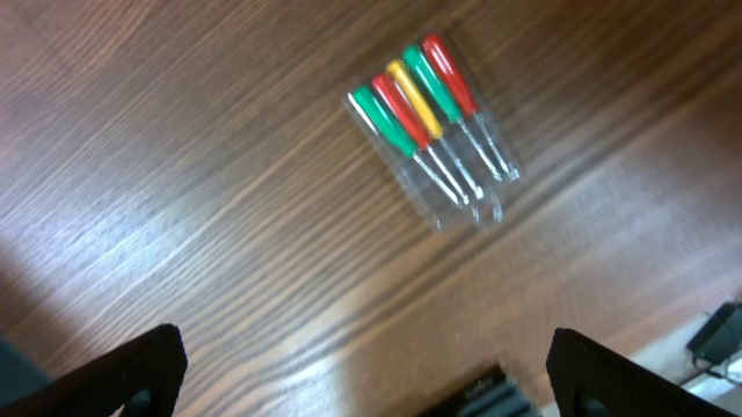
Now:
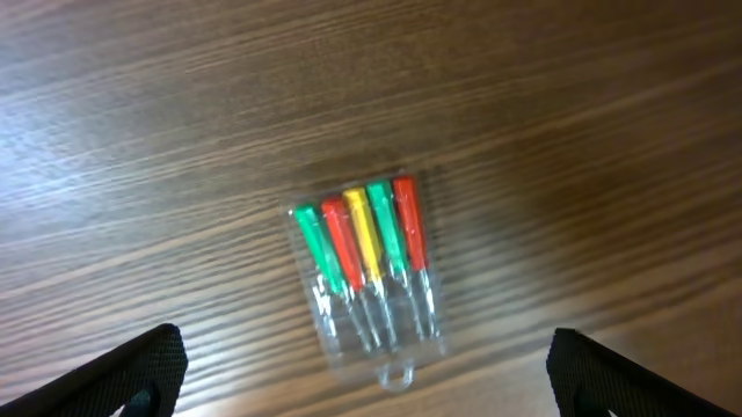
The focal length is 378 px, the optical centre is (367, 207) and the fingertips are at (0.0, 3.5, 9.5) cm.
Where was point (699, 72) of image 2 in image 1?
out of view
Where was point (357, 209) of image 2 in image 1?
[401, 77]
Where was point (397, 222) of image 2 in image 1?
[438, 78]
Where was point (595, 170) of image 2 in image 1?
out of view
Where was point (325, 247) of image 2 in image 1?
[389, 120]
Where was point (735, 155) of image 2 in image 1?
out of view
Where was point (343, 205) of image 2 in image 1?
[389, 78]
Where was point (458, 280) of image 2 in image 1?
[512, 114]
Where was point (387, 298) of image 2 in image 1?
[455, 151]
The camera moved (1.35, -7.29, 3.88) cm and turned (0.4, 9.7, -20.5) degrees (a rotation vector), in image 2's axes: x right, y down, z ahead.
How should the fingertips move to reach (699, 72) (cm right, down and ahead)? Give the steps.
Match in image 1: out of view, so can't triangulate
Depth by eye ≈ 20.0 cm
Right of the camera ≈ 17.8 cm
Down from the camera ≈ -7.2 cm
From the fingertips = (right, down, depth) - fingertips = (17.8, -7.2, 20.0) - (0.0, 3.5, 9.5) = (17.8, -10.7, 10.5) cm
If I closed now, would that point be between the fingertips? no
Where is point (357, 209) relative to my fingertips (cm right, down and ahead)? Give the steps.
Match in image 1: (401, 77)
Lens distortion: small
With the camera's turn undone = (401, 77) rotated by (-0.4, -9.7, 20.5) degrees = (381, 90)
Parallax in y = 90 - 209 = -119 px
Pixels from centre = 90 - 207 = -117 px
Depth = (focal length * move down - pixels from centre * move ahead) / parallax = (378 * (-7.29) - (-117) * 3.88) / (-119) = (-2755.62 - (-453.96)) / (-119) = -2301.66 / (-119) = 19.3 cm
Right of the camera = (x - centre x) * depth / focal length = (357 - 367) * 19.3 / 378 = -0.5 cm
Down from the camera = (y - centre y) * depth / focal length = (209 - 207) * 19.3 / 378 = 0.1 cm
From the fingertips = (right, down, depth) - fingertips = (-0.5, 0.1, 19.3) - (0.0, 3.5, 9.5) = (-0.5, -3.4, 9.8) cm
If I closed now, would that point be between the fingertips? no
